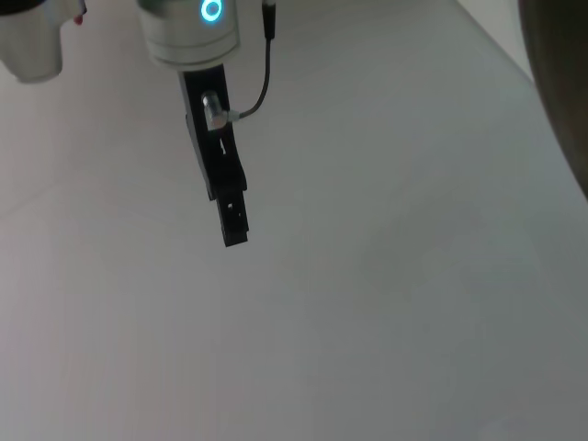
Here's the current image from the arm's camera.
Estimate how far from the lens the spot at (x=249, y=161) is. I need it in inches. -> 25.8 in
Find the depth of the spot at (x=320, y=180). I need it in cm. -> 62.7 cm
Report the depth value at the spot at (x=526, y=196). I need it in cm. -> 56.9 cm
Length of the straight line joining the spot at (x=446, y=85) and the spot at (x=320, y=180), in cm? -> 18.2 cm
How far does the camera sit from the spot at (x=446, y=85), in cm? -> 64.3 cm
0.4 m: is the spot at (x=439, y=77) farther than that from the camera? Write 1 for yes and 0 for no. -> 1
